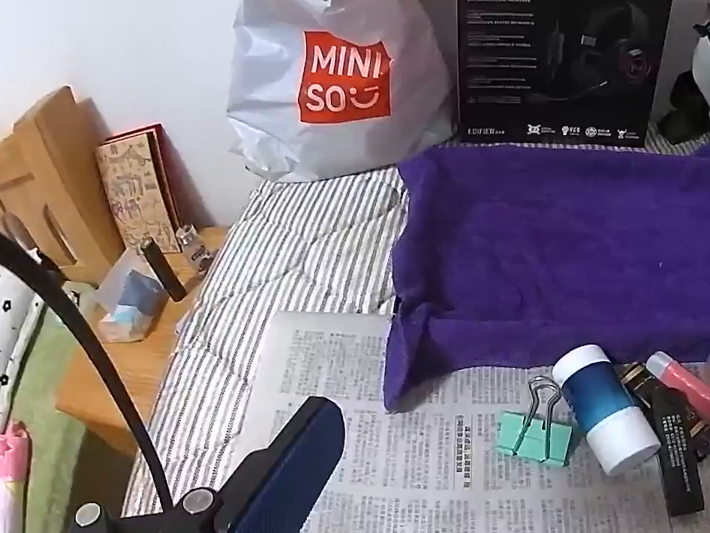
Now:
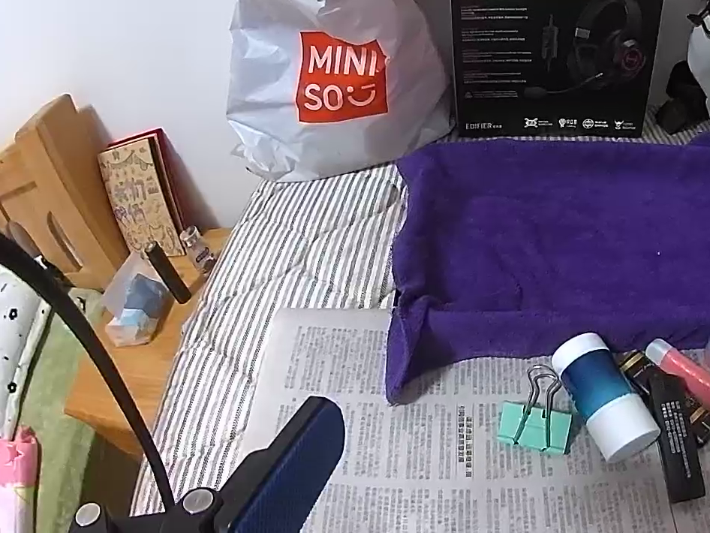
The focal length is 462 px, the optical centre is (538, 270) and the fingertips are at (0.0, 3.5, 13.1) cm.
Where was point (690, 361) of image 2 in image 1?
[691, 374]
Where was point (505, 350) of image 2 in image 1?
[505, 360]
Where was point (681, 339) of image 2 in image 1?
[683, 352]
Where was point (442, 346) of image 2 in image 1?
[442, 354]
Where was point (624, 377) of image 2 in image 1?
[624, 390]
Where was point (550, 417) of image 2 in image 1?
[550, 428]
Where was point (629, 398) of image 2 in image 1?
[630, 411]
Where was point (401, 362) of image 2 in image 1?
[400, 369]
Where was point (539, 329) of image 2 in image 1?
[540, 338]
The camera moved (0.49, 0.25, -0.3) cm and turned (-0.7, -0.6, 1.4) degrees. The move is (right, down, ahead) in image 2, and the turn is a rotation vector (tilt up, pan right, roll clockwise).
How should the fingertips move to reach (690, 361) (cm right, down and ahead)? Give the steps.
In image 1: (691, 374)
Lens distortion: small
With the camera's turn undone = (691, 374) rotated by (0.7, 0.6, -1.4) degrees = (698, 365)
Shift in x = 698 − 690 = 8 px, too small to triangulate
Depth ≈ 28.7 cm
Right of the camera ≈ 10.0 cm
Down from the camera ≈ 6.0 cm
From the fingertips = (right, down, depth) − fingertips = (10.0, 6.0, 28.7) − (0.0, 3.5, 13.1) = (10.0, 2.5, 15.6) cm
Would the fingertips close on that exact spot? no
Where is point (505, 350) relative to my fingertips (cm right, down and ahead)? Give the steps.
In image 1: (505, 360)
Lens distortion: small
With the camera's turn undone = (505, 360) rotated by (0.7, 0.6, -1.4) degrees = (512, 355)
Shift in x = 512 − 505 = 7 px, too small to triangulate
Depth ≈ 29.8 cm
Right of the camera = (x − centre x) × depth / focal length = (505 − 538) × 29.8 / 462 = -2.1 cm
Down from the camera = (y − centre y) × depth / focal length = (350 − 270) × 29.8 / 462 = 5.2 cm
From the fingertips = (right, down, depth) − fingertips = (-2.1, 5.2, 29.8) − (0.0, 3.5, 13.1) = (-2.1, 1.7, 16.7) cm
Would the fingertips close on that exact spot? no
